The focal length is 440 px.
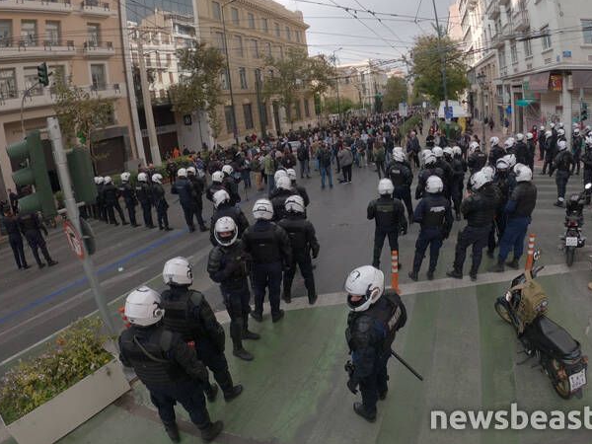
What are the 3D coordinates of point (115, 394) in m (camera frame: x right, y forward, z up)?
(-2.36, 5.62, -2.25)

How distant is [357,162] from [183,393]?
20001 millimetres

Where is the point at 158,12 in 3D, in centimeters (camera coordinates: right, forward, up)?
(-1098, 3439, 1671)

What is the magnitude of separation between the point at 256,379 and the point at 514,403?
304 cm

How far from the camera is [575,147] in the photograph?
16.9 metres

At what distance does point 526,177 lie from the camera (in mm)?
7900

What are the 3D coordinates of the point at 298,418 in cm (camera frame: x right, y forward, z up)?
(2, 498, -223)

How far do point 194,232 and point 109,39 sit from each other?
78.1 feet

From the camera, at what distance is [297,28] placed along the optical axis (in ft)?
194

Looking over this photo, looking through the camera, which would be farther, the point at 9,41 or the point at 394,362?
the point at 9,41

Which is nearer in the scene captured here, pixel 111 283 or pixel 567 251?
pixel 567 251

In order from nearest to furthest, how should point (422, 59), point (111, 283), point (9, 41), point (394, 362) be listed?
1. point (394, 362)
2. point (111, 283)
3. point (9, 41)
4. point (422, 59)

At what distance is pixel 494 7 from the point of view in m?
35.0

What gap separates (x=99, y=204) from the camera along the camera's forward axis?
57.3 ft

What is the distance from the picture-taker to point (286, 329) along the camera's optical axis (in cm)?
698

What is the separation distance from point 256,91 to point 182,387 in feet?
151

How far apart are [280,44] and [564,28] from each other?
36.4 metres

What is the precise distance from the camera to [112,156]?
3154 centimetres

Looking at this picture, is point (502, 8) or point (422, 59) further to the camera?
point (422, 59)

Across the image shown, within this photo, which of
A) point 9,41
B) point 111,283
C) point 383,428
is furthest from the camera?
point 9,41

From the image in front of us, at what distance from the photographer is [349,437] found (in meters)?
4.65

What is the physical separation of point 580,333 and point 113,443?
6.19m

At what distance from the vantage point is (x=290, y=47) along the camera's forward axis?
174 ft
